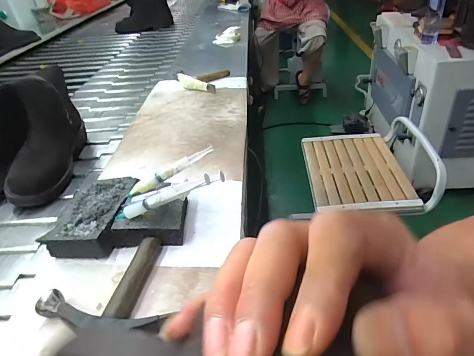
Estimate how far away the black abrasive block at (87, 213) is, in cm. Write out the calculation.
Edge pixels: (129, 176), (61, 258)
Actual size ≈ 14.9 cm
Apparent size = √((129 − 61)² + (258 − 176)²) = 107 px
Focal length ≈ 340 px
Depth = focal length × actual size ÷ apparent size = 340 × 14.9 ÷ 107 = 47.3 cm
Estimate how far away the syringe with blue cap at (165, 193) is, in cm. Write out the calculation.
Edge pixels: (117, 215), (223, 173)
Actual size ≈ 14.7 cm
Apparent size = √((223 − 117)² + (215 − 173)²) = 114 px
Depth = focal length × actual size ÷ apparent size = 340 × 14.7 ÷ 114 = 43.8 cm
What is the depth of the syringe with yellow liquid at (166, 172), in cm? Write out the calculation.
Edge pixels: (128, 194), (213, 148)
Actual size ≈ 14.0 cm
Apparent size = √((213 − 128)² + (194 − 148)²) = 97 px
Depth = focal length × actual size ÷ apparent size = 340 × 14.0 ÷ 97 = 49.1 cm
